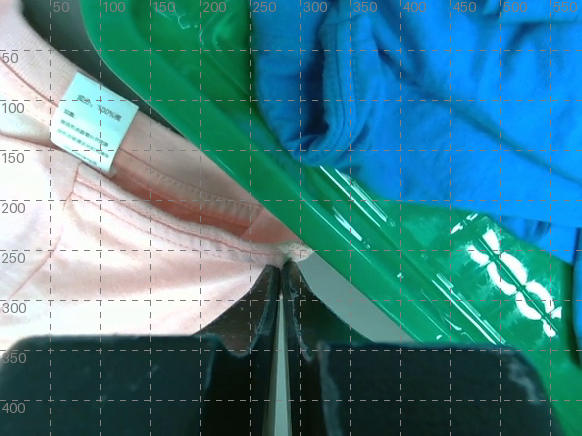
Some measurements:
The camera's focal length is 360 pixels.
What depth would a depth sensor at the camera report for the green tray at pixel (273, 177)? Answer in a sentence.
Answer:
The green tray at pixel (273, 177) sits 4.0 inches from the camera.
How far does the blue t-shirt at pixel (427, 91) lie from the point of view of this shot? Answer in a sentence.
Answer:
From the lens, the blue t-shirt at pixel (427, 91) is about 5.3 inches away.
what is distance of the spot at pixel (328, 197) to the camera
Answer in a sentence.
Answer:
The spot at pixel (328, 197) sits 6.4 inches from the camera.
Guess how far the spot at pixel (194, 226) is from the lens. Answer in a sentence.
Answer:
The spot at pixel (194, 226) has a depth from the camera of 6.0 inches.
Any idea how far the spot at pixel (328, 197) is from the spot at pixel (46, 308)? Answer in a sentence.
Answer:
Taking depth into account, the spot at pixel (328, 197) and the spot at pixel (46, 308) are 5.7 inches apart.
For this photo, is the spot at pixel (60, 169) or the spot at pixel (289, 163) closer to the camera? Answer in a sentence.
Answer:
Depth-wise, of the spot at pixel (60, 169) and the spot at pixel (289, 163), the nearer is the spot at pixel (289, 163).
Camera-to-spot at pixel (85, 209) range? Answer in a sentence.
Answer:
From where the picture was taken, the spot at pixel (85, 209) is about 5.9 inches away.
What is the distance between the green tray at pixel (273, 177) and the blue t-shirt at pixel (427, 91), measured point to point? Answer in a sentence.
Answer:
A string stretched from the green tray at pixel (273, 177) to the blue t-shirt at pixel (427, 91) would measure 3.0 inches.
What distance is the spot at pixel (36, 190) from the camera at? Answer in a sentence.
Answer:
The camera sees the spot at pixel (36, 190) at a depth of 5.9 inches.
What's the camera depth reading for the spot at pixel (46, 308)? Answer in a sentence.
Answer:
The scene depth at the spot at pixel (46, 308) is 6.6 inches.
